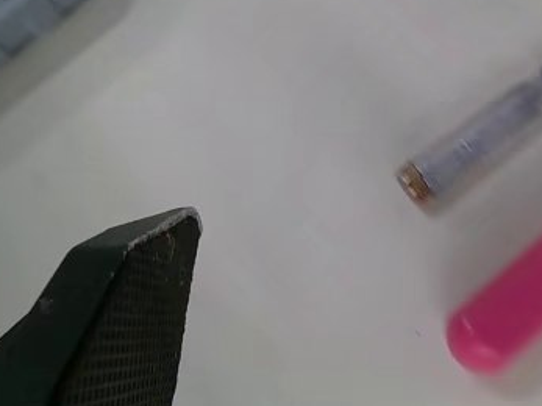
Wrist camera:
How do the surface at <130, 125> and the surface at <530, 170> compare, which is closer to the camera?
surface at <530, 170>
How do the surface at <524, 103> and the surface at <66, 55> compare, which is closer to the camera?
surface at <524, 103>
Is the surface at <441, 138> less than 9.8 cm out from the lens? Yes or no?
No.
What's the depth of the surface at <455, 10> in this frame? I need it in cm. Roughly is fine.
22
